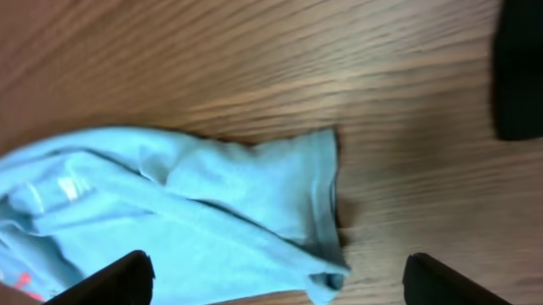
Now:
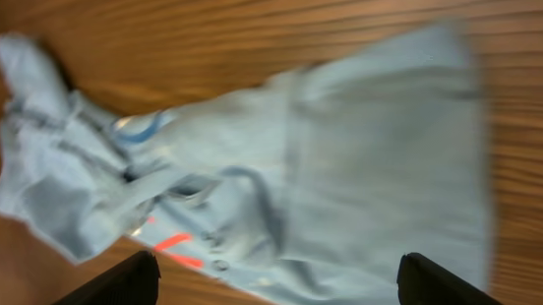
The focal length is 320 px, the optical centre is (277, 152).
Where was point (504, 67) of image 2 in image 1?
[269, 50]
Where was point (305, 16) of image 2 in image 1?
[140, 56]
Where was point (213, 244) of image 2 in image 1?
hidden
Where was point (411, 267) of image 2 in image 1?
on the gripper
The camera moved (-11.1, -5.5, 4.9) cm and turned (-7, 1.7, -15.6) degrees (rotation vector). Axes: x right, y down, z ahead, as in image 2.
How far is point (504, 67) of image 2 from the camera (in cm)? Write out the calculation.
Same point in image 1: (269, 50)
Lens distortion: small
With the camera's turn undone = (269, 50) rotated by (7, -1.7, 15.6) degrees = (294, 6)
Shift in x = 294 - 504 = -210 px
Pixels from centre = 294 - 277 = 17 px
Depth = (focal length · move right - pixels from centre · move ahead) / shift = (320 · (-11.1) - 17 · 4.9) / (-210) = (-3552 - 83.3) / (-210) = -3635.3 / (-210) = 17.3 cm
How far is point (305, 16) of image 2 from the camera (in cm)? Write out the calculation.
Same point in image 1: (140, 56)
Lens distortion: small
With the camera's turn undone = (140, 56) rotated by (7, -1.7, 15.6) degrees = (160, -27)
Shift in x = 160 - 305 = -145 px
Pixels from centre = 160 - 277 = -117 px
Depth = (focal length · move right - pixels from centre · move ahead) / shift = (320 · (-11.1) - (-117) · 4.9) / (-145) = (-3552 - (-573.3)) / (-145) = -2978.7 / (-145) = 20.5 cm
